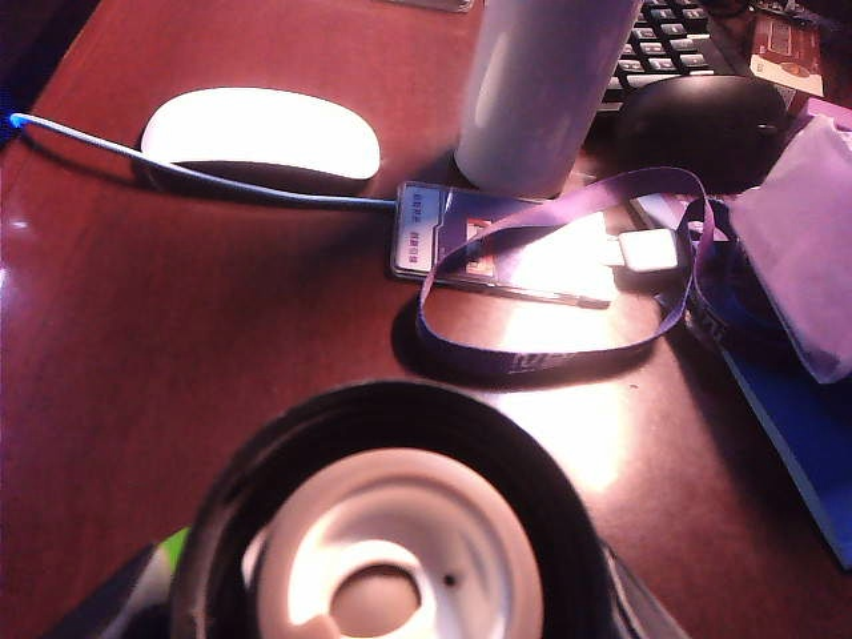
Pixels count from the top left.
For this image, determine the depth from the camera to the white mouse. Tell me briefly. Estimated at 29.6 centimetres.
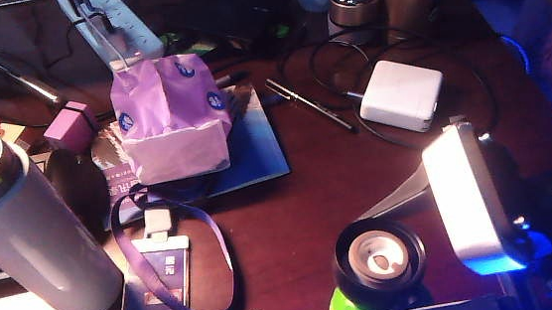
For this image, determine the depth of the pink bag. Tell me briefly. Estimated at 43.4 centimetres.
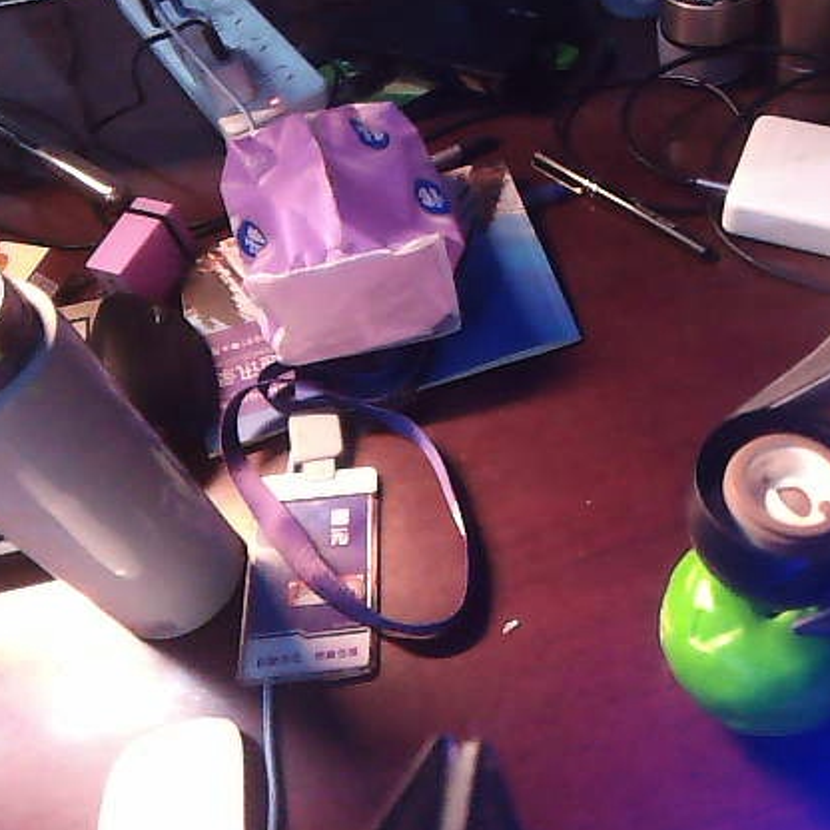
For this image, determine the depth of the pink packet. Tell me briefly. Estimated at 43.4 centimetres.
